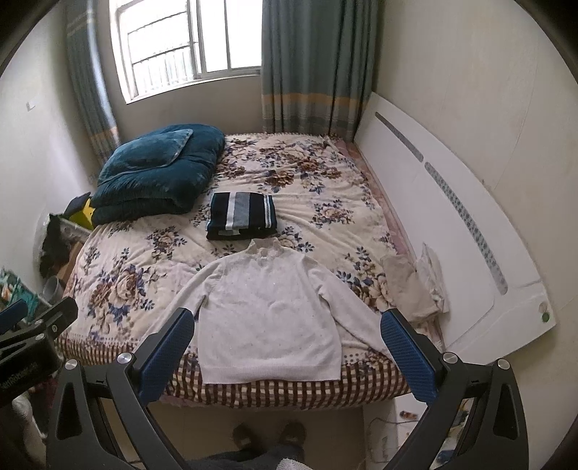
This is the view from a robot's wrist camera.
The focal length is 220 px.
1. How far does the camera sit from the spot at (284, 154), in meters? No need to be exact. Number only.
1.42
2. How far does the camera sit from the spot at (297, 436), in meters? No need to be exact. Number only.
0.81
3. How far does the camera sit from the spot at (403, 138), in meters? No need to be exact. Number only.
1.09
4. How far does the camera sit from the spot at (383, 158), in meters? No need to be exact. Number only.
1.29
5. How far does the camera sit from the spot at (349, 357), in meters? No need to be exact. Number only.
0.69
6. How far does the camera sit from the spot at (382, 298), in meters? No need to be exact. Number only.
0.84
